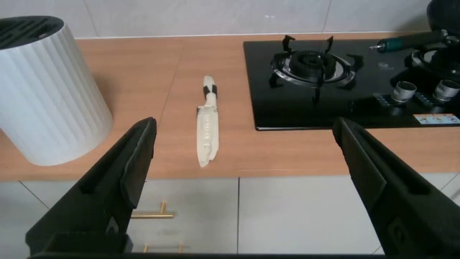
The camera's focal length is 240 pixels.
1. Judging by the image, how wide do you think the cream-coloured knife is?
4.0 cm
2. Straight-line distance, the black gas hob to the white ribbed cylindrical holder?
62.6 cm
